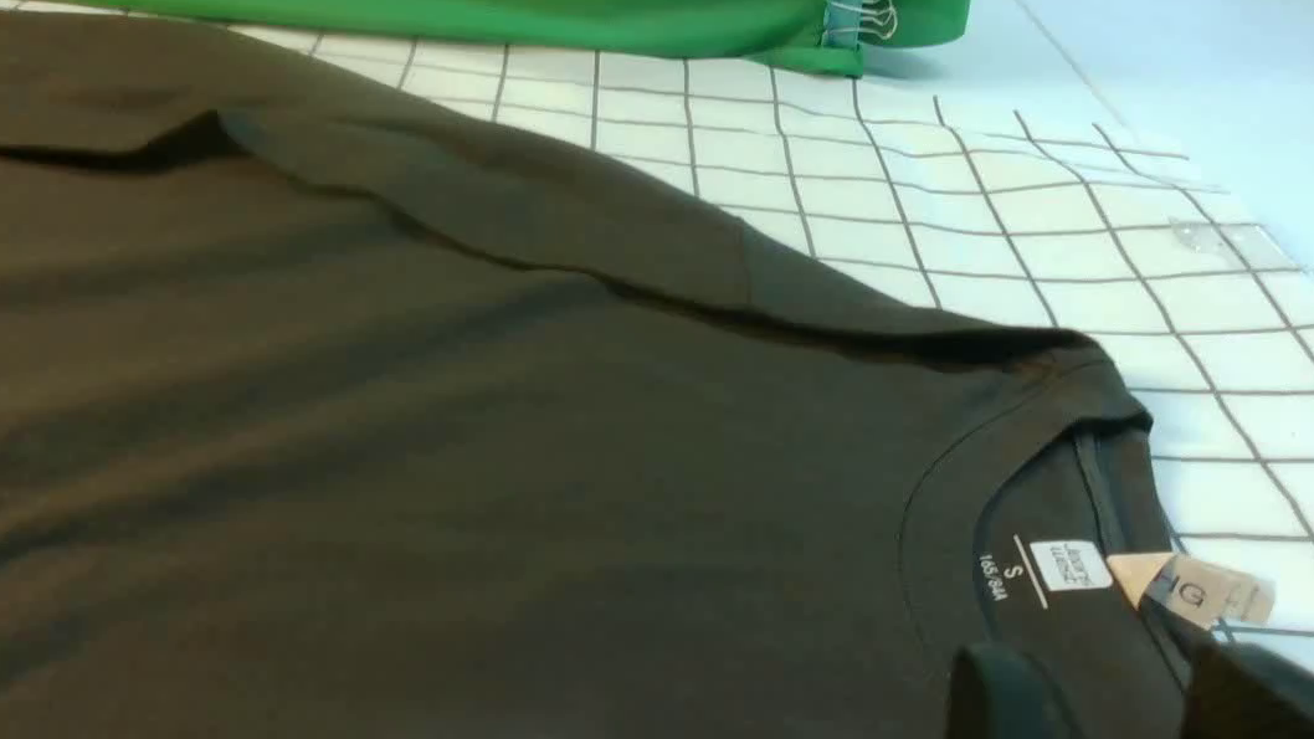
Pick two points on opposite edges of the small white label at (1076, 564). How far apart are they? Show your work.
True size ≈ 2.1 cm
Endpoints: (1039, 567), (1104, 563)
Size in pixels = √((1104 − 1039)² + (567 − 563)²) = 65 px
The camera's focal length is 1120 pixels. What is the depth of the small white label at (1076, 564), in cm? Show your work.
Distance from the camera = focal length × true size ÷ size in pixels = 1120 × 2.1 ÷ 65 = 36.2 cm
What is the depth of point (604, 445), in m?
0.35
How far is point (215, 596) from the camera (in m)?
0.28
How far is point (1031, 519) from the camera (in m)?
0.35
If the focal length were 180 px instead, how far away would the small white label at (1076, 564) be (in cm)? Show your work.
Distance from the camera = focal length × true size ÷ size in pixels = 180 × 2.1 ÷ 65 = 5.8 cm
